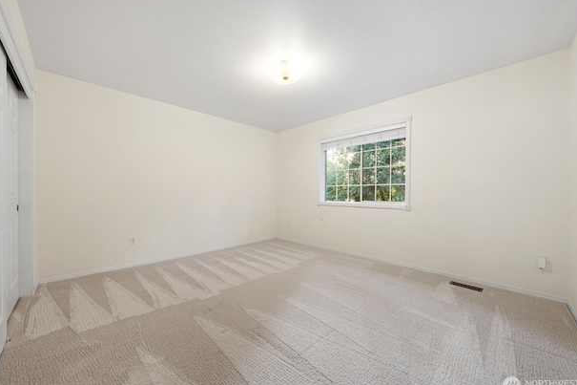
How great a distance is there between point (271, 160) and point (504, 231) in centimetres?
402

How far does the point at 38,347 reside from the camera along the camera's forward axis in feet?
4.92

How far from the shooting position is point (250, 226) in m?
4.72

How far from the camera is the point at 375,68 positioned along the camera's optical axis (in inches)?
101

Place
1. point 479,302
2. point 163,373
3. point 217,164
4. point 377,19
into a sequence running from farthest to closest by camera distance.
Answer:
point 217,164, point 479,302, point 377,19, point 163,373

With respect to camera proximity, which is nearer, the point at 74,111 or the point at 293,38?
the point at 293,38

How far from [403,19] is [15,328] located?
3.94 metres

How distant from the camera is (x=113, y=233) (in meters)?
3.04

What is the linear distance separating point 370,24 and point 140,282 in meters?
3.55

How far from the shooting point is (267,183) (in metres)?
5.07

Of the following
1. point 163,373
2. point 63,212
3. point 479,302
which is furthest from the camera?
point 63,212

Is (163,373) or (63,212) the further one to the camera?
(63,212)

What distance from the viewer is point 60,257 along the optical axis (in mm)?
2652

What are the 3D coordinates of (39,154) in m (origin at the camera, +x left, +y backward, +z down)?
(2.88, -2.55, -0.44)

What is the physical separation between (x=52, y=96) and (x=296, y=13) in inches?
117

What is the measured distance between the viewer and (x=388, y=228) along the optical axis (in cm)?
344

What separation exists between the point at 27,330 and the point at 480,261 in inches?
174

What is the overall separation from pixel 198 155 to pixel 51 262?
2.33 metres

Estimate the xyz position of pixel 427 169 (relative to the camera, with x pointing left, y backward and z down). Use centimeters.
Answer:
(-188, -308, -31)

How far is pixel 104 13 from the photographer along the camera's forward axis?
1.77 metres

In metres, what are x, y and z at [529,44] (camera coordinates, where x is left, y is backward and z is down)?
(-2.27, -2.17, -1.39)

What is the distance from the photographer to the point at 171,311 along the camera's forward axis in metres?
1.98

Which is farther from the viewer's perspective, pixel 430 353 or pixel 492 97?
pixel 492 97
